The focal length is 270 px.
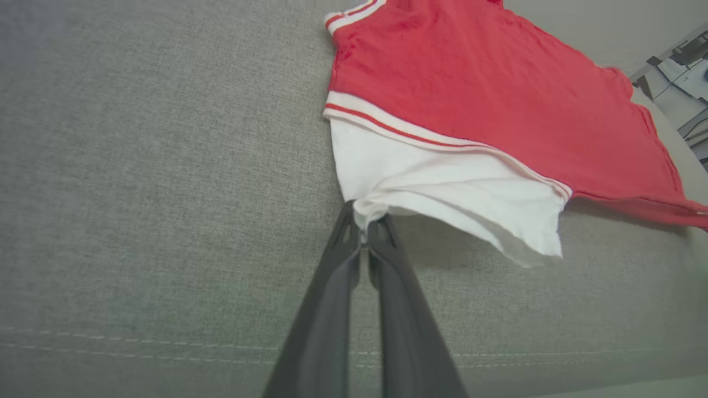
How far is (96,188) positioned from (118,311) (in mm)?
56

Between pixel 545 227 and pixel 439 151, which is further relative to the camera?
pixel 439 151

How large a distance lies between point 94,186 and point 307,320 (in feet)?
0.409

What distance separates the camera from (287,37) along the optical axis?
0.606ft

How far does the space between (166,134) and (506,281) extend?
0.216 m

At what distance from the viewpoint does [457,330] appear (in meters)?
0.151

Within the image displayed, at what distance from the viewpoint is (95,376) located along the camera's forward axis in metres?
0.097

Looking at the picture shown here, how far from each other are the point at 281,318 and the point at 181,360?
43 mm

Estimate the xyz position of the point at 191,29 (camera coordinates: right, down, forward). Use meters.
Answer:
(-0.099, -0.099, 0.162)

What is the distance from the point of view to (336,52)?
193mm

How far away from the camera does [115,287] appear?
0.357 feet

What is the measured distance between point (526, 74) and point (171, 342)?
0.345m

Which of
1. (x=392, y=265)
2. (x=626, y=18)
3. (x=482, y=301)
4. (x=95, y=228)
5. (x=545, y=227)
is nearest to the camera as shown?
(x=392, y=265)

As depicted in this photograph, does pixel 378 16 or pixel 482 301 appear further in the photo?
pixel 378 16

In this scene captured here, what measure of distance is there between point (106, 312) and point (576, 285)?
279 mm

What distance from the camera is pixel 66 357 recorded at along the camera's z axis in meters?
0.096

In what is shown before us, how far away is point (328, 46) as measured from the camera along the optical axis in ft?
0.634

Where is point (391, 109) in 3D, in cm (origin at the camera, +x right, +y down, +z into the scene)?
(2.7, -5.5, 18.6)

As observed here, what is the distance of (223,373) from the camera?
11.2 cm

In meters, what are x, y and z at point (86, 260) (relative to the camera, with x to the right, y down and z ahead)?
(-0.112, 0.030, 0.108)

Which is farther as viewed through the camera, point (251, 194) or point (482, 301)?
point (482, 301)

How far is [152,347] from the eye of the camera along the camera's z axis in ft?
0.350

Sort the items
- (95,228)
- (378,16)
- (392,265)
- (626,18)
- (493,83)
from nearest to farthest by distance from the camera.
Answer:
(392,265)
(95,228)
(378,16)
(493,83)
(626,18)
